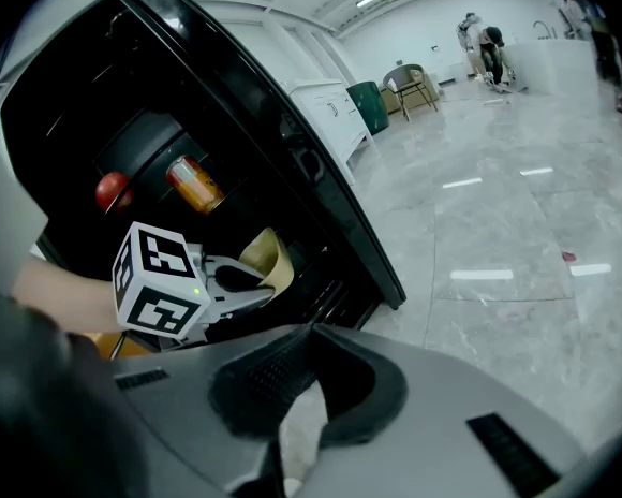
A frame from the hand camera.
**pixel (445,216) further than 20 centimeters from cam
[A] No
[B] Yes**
B

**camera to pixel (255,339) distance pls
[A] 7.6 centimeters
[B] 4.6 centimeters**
A

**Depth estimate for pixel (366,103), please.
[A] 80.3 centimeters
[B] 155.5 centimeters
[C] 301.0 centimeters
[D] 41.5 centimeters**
B

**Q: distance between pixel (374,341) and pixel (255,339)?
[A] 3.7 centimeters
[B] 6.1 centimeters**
B

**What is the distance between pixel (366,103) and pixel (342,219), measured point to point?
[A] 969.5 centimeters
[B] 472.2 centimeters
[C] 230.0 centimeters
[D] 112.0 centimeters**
C

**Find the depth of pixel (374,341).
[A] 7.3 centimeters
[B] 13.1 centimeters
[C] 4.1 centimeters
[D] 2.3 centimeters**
A

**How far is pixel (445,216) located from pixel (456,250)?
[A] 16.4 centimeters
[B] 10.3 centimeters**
A

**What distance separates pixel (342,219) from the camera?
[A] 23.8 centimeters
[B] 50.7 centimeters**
A

